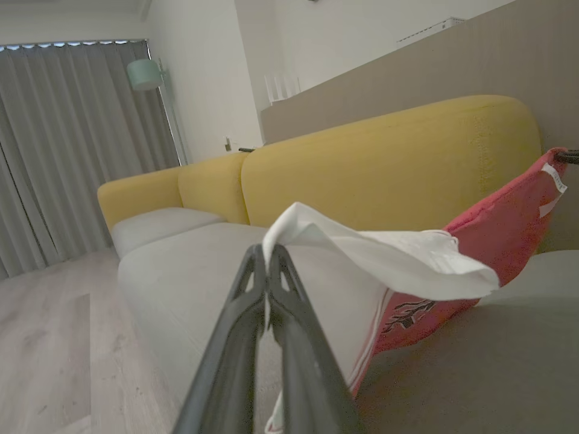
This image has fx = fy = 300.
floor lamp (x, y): (x=145, y=72)
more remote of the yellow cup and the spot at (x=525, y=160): Not found.
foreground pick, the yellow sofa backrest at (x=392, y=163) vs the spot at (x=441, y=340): The spot at (x=441, y=340).
